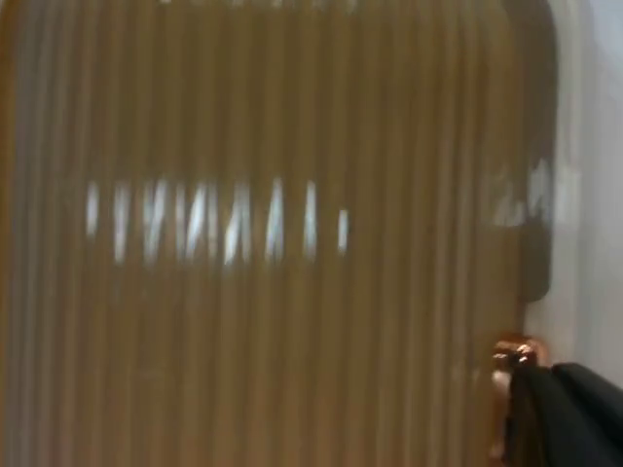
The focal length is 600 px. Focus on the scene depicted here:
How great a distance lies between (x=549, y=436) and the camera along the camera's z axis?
116mm

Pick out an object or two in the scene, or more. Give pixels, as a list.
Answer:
- ridged lid (274, 293)

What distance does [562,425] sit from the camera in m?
0.116

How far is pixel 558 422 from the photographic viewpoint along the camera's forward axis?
117 millimetres

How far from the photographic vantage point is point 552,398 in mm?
124
